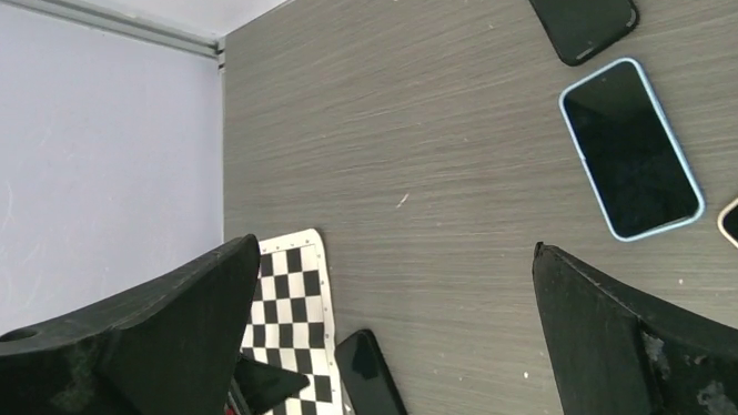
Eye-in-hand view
A person stands in front of the camera, facing it. Which of their hands, left or right, is farther from the blue phone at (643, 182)?
=> right
Of the left or right border of the picture, which does the blue phone sit away from?
=> left
Which way should I slide the picture under the crop box to centre the phone case at (623, 60), right or left?
=> left
